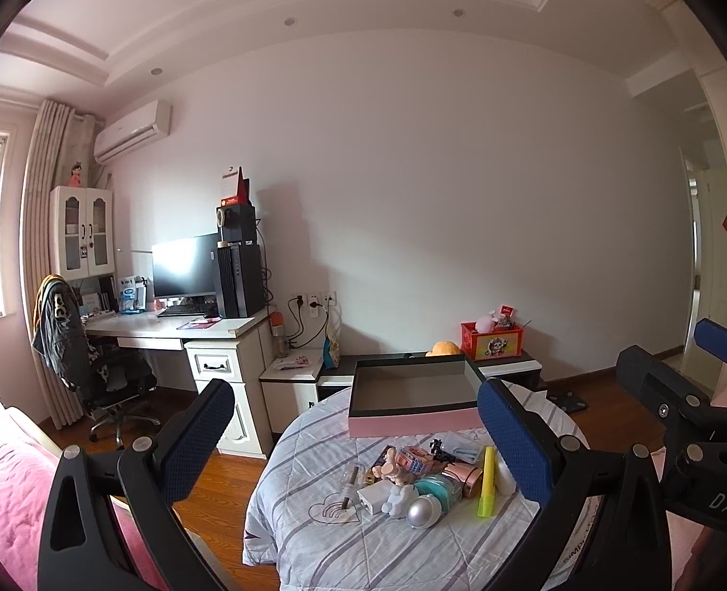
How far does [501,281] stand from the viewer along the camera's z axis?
1661mm

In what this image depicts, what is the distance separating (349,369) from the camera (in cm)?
154.5

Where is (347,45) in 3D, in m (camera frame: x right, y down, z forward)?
(-0.088, -1.712, 1.468)

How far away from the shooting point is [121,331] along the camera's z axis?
124.1 centimetres

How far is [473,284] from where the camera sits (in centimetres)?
167.0

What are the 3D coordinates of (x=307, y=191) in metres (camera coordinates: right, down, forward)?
(-0.328, -0.609, 1.632)

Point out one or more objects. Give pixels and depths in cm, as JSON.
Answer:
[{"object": "highlighter", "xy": [487, 482], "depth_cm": 30.4}, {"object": "box", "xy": [414, 414], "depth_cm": 48.5}]

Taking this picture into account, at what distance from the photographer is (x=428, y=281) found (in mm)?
1678

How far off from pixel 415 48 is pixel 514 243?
147.9cm

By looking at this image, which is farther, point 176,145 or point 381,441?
point 176,145

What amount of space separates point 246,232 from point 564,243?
197.3 cm

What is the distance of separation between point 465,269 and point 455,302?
204mm

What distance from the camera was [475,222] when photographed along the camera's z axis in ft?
5.32

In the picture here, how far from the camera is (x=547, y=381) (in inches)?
68.37

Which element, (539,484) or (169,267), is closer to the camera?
(539,484)

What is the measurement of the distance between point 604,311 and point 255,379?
2.39 m

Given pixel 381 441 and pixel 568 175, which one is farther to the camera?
pixel 568 175

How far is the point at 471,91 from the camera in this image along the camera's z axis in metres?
1.50
